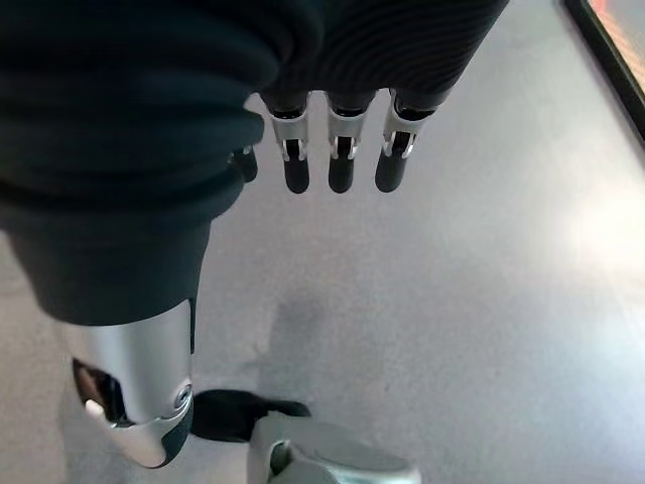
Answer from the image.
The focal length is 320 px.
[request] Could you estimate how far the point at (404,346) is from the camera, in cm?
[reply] Roughly 59.2 cm from the viewpoint.
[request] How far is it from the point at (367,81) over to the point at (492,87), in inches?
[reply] 37.5 in
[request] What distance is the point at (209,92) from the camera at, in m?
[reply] About 0.062 m from the camera.
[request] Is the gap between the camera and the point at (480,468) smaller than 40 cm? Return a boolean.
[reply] false
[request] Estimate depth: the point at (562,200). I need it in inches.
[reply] Around 29.6 in.
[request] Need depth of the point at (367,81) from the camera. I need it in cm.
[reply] Maybe 9.1 cm.
